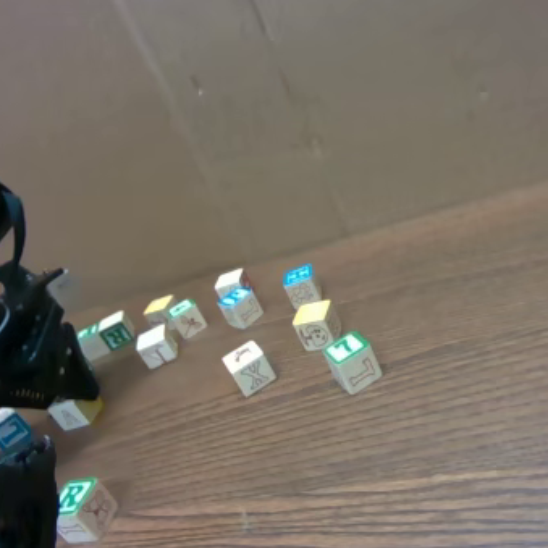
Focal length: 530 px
- The pale football-picture cube near (246, 361): still ahead of the fingertips after they advance 0.2m in the direction they face? Return a boolean.
- true
- What lateral correction lines the TCP up with the pale football-picture cube near (246, 361)?
- left 0.076m
